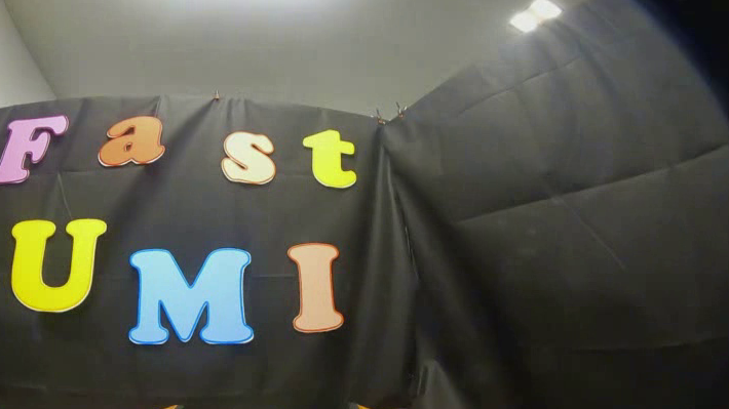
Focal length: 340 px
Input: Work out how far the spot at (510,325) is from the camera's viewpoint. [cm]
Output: 69.9
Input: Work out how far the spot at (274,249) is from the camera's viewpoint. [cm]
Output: 96.3
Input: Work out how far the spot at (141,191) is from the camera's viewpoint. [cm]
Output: 85.9
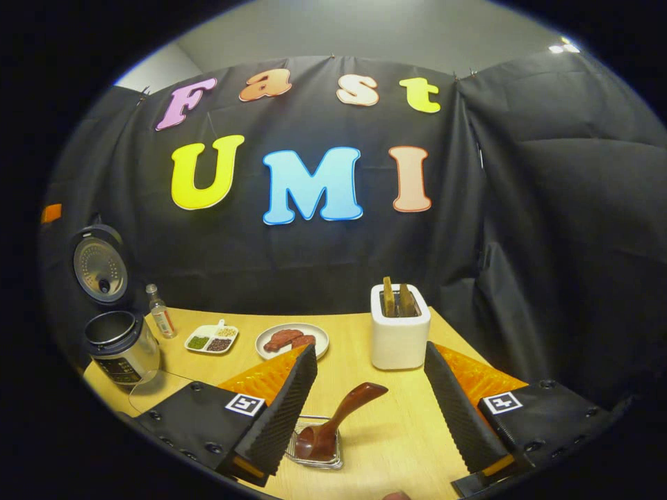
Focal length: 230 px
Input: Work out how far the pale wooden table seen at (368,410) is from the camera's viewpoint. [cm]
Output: 30.6
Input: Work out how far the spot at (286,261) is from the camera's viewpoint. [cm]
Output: 81.0
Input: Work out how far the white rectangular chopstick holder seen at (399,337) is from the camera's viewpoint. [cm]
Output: 38.5
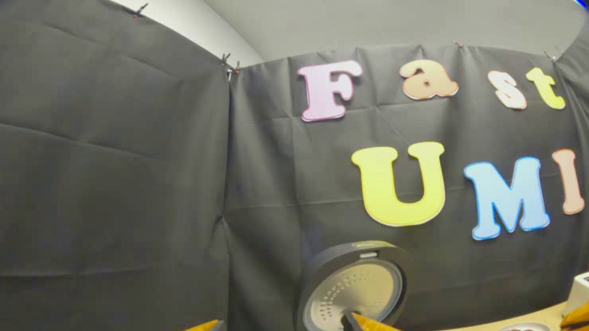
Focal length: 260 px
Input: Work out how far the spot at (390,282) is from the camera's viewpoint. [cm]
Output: 41.1
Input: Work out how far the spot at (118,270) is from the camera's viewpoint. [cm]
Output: 53.3
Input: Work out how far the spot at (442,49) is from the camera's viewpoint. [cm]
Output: 101.1
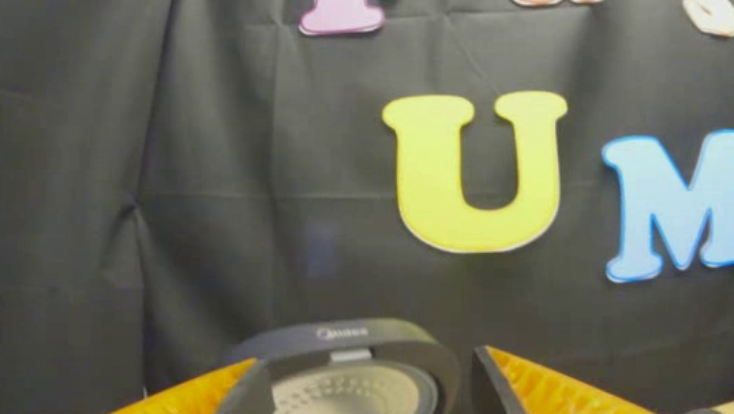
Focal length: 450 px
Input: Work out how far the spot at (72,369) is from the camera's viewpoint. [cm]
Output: 63.9
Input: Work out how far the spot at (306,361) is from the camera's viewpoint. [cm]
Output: 31.5
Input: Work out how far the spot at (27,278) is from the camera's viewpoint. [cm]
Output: 59.0
